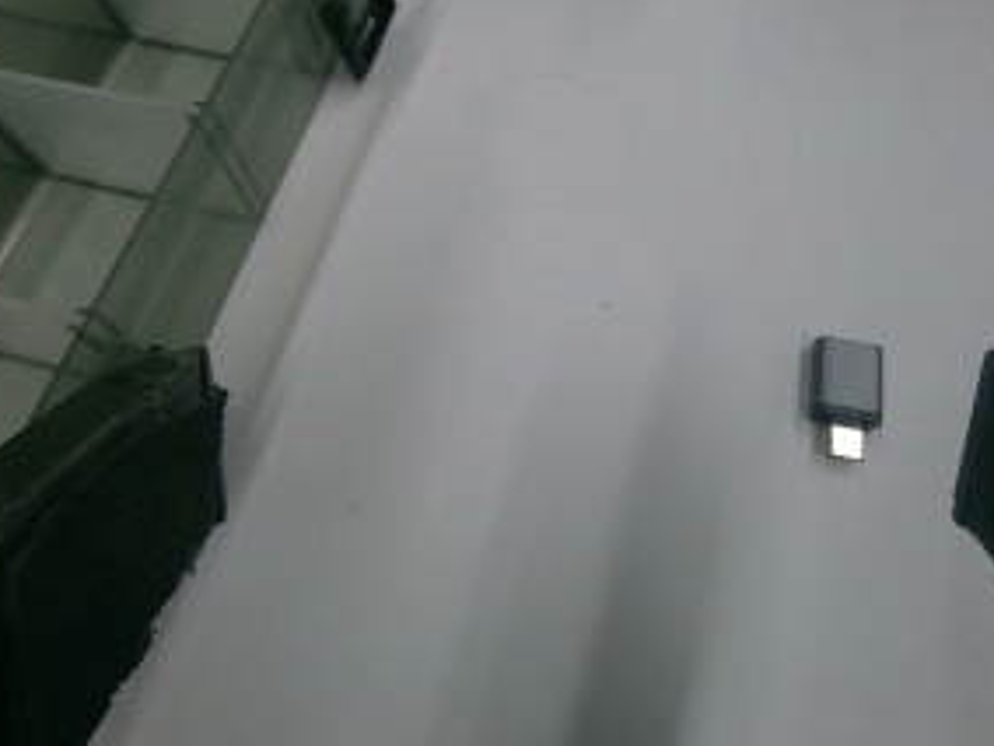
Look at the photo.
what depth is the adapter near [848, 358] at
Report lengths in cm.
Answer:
Approximately 16.8 centimeters.
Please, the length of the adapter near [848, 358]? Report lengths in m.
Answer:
Roughly 0.025 meters at its longest.
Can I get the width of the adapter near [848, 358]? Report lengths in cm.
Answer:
Roughly 1.5 centimeters.
